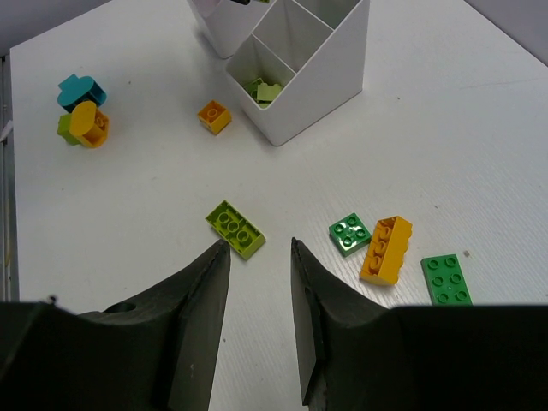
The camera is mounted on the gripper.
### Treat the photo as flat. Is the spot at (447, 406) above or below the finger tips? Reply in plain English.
In the photo, the spot at (447, 406) is below the finger tips.

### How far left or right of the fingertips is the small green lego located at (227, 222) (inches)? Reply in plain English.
The side-to-side move that centers the gripper on the small green lego located at (227, 222) is 1.8in left.

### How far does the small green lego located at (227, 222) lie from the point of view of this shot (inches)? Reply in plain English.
By my estimate, the small green lego located at (227, 222) is 14.6in from the camera.

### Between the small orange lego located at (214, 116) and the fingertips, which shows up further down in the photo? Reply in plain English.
In the photo, the fingertips appear further down.

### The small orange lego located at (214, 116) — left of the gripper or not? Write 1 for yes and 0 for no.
1

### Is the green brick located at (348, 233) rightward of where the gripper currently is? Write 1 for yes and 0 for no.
1

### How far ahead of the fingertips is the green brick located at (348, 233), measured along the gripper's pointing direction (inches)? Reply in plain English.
Counting only the direction the gripper points, the green brick located at (348, 233) is ahead of the jaw tips by 4.6in.

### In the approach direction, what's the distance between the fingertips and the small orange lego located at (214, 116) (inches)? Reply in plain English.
The axial distance from the jaws to the small orange lego located at (214, 116) is 11.5in.

